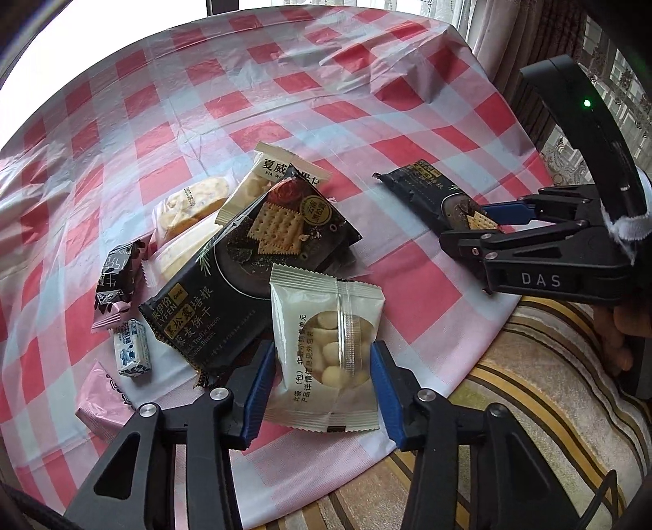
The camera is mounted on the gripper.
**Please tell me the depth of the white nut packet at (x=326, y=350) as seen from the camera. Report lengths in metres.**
Roughly 0.112 m from the viewpoint.

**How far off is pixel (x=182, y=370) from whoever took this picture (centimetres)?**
12.6 cm from the camera.

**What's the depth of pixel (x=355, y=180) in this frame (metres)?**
The camera is 0.200 m from pixel (x=355, y=180).

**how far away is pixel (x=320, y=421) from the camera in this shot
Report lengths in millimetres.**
Depth: 106 mm.

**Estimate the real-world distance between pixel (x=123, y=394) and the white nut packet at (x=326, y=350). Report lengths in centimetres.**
Roughly 13.4 cm in a straight line.

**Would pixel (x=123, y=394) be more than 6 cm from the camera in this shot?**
yes

